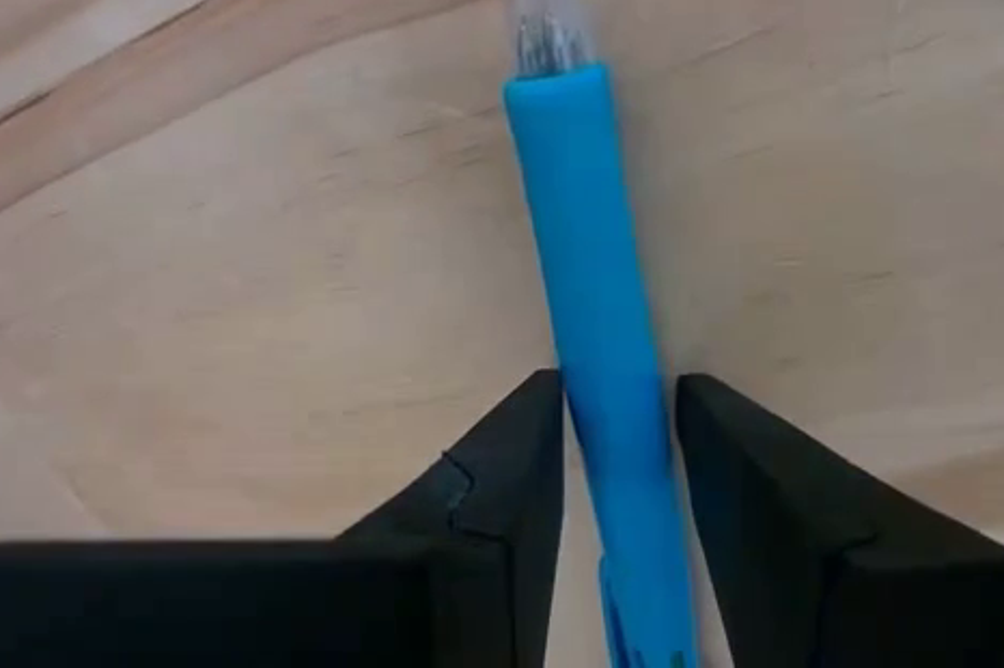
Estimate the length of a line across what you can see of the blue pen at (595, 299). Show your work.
Actual size ≈ 1.3 cm
Edge pixels: (549, 308), (645, 291)
Size in pixels = √((645 − 549)² + (308 − 291)²) = 97 px
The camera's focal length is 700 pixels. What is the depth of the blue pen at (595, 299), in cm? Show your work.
Distance from the camera = focal length × actual size / size in pixels = 700 × 1.3 / 97 = 9.4 cm
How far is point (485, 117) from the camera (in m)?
0.091
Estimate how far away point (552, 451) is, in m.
0.083
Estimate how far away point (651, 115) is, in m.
0.087
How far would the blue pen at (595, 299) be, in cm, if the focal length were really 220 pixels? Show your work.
Distance from the camera = focal length × actual size / size in pixels = 220 × 1.3 / 97 = 2.9 cm
